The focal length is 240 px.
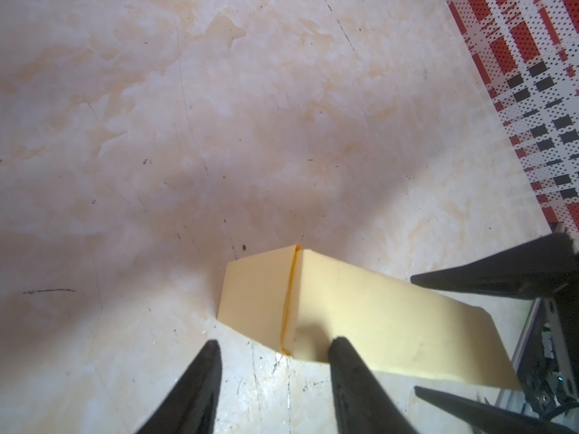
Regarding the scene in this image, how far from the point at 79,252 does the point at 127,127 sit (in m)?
0.086

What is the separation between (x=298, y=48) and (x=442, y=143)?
0.258 metres

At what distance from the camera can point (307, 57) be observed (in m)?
0.275

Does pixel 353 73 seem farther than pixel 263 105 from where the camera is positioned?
Yes

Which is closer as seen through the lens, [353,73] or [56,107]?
[56,107]

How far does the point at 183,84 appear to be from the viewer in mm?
197

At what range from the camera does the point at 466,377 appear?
13.2 centimetres

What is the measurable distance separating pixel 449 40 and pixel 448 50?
0.027 meters

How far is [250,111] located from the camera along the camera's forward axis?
8.86 inches

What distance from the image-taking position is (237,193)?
20.4cm

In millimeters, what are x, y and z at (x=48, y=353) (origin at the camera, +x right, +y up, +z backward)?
(-136, -72, -131)

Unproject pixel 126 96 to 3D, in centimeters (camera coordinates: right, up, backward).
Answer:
(-12.1, 8.4, -17.4)

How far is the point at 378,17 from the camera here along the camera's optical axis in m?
0.363

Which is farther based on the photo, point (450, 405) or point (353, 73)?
point (353, 73)

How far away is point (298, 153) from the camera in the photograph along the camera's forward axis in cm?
24.4

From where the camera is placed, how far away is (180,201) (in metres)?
0.180

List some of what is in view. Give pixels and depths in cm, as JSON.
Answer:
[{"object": "box", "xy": [374, 326], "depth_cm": 11.1}]

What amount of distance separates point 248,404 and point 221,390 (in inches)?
0.92
